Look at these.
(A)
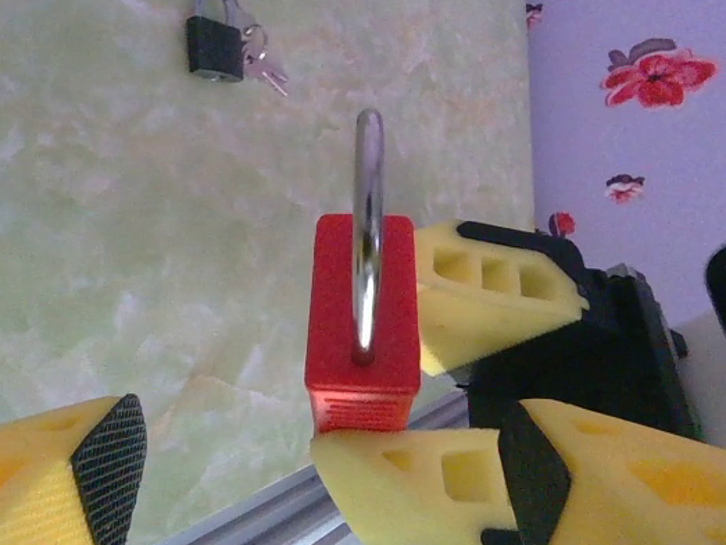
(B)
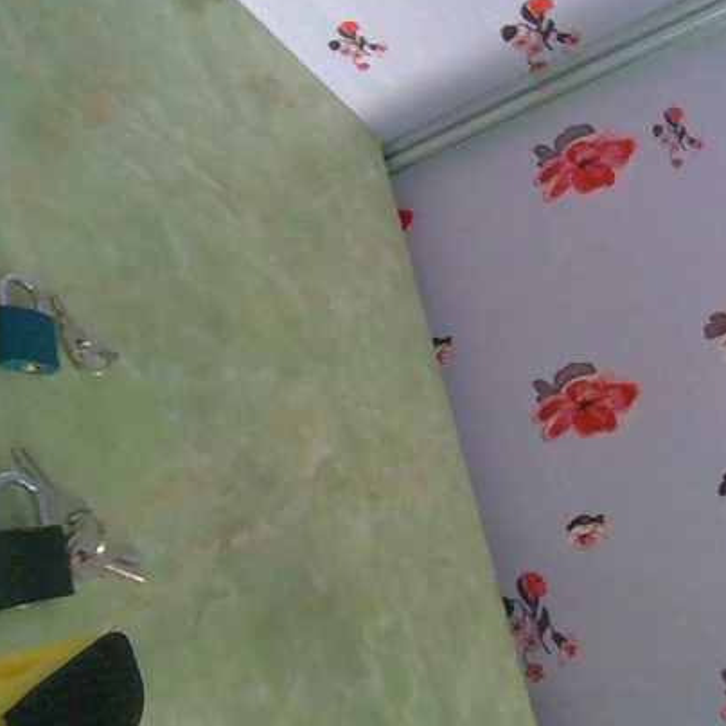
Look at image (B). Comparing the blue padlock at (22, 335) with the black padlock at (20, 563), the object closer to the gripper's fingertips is the black padlock.
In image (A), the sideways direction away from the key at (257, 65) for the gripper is right.
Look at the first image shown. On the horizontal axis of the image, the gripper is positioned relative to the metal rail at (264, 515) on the right.
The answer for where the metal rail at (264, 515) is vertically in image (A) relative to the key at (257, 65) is down.
